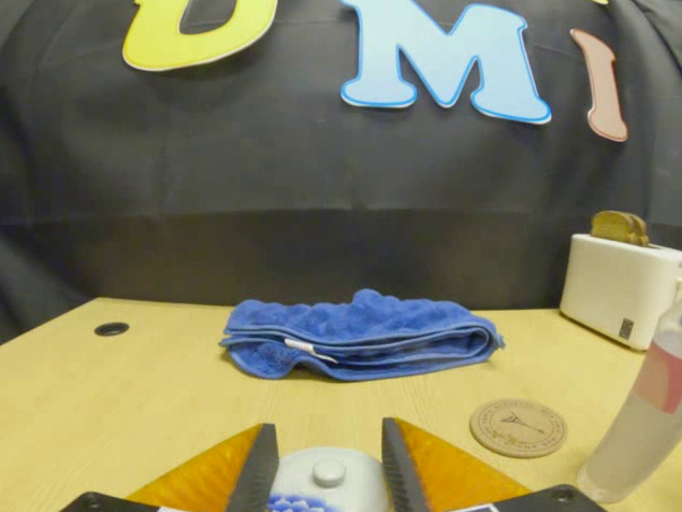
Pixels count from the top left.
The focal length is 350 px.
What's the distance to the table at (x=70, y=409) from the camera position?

23.1 centimetres.

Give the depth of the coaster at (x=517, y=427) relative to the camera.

23.2 centimetres.

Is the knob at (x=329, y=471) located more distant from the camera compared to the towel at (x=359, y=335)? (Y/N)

N.

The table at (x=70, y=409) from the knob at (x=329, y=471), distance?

30.4 centimetres.

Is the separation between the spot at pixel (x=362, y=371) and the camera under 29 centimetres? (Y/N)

N.

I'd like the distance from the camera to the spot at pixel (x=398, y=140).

51.1 centimetres.

